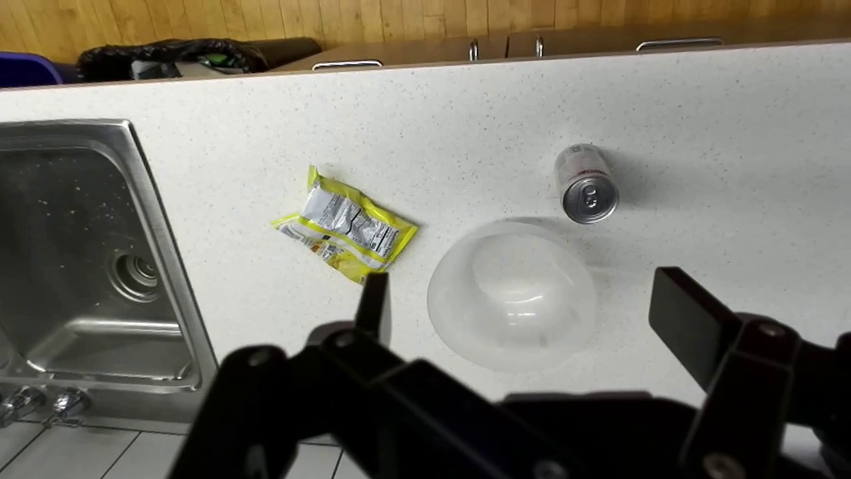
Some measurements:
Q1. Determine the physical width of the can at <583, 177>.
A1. About 2.0 inches.

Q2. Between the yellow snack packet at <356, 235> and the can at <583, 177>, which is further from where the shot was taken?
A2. The yellow snack packet.

